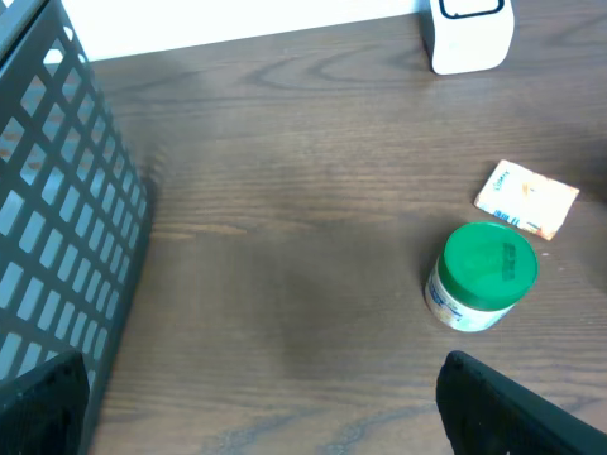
length (the green-lidded jar at [482, 277]) (inches) = 3.8
the green-lidded jar at [482, 277] depth from viewpoint (inches) = 11.9
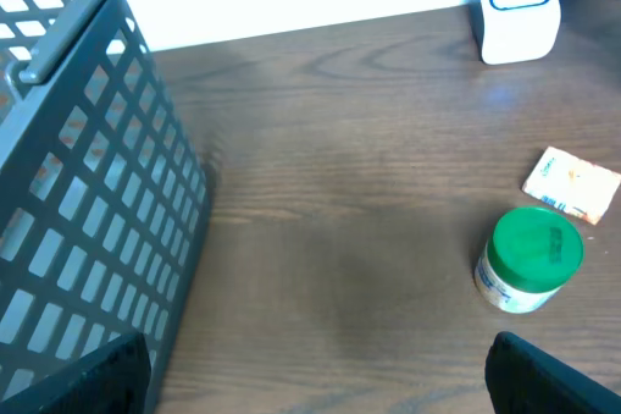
the green-lidded jar at [530, 260] depth from viewpoint (inches) = 11.9
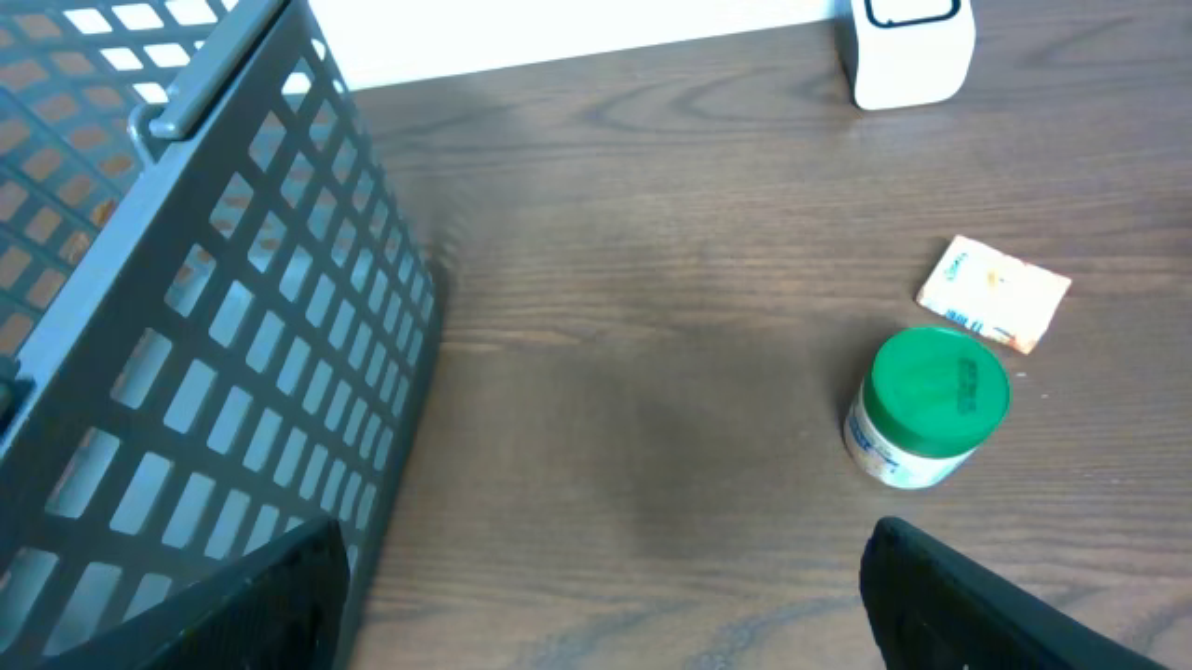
the green-lidded jar at [928, 410] depth from viewpoint (inches) = 11.9
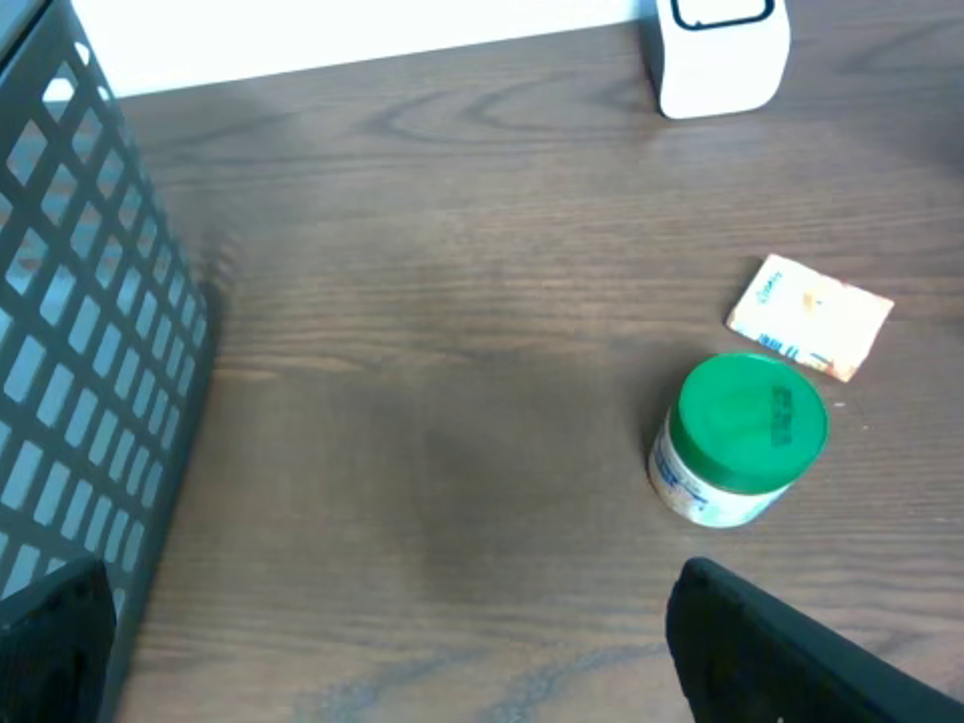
the green-lidded jar at [740, 440] depth from viewpoint (inches) = 11.9
